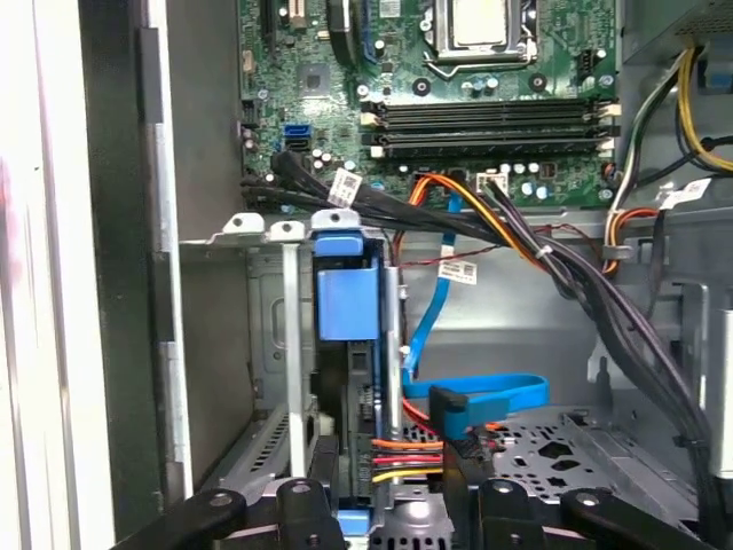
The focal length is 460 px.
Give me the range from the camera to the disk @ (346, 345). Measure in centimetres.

17.4 centimetres

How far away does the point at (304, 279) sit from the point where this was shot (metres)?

0.175 metres

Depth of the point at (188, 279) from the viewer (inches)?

8.6 inches

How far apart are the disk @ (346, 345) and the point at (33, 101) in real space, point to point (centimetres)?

32.9 centimetres

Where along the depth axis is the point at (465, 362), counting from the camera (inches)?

12.9 inches

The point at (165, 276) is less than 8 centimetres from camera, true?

Nope

